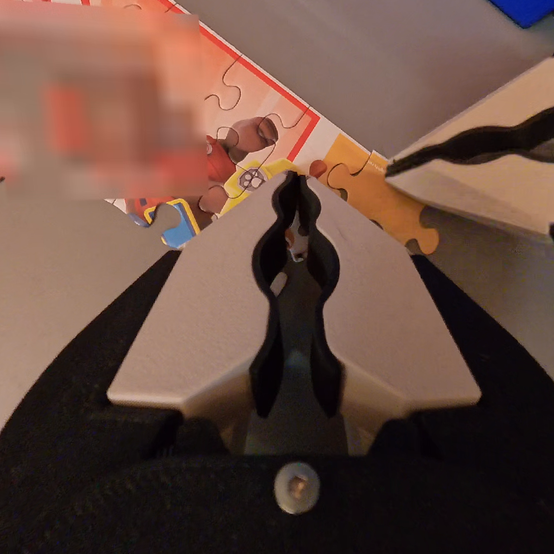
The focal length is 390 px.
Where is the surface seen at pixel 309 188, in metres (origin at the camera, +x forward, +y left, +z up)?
(0.121, -0.011, 0.029)

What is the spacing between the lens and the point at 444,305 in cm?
8.2

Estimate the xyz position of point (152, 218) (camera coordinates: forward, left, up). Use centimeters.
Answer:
(14.1, 4.4, 2.2)

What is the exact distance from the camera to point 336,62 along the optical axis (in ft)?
0.510

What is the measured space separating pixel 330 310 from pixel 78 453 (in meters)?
0.048

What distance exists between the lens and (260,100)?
0.149m

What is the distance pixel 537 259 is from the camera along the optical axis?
0.168m

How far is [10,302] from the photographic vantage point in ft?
0.436

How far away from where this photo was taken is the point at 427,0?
165mm

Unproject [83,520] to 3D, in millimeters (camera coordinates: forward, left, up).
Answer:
(54, 23, -29)

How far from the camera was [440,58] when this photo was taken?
0.540ft

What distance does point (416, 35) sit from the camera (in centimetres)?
16.3

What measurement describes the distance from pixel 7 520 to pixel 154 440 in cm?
1.9

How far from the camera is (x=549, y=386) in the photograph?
6.7 cm
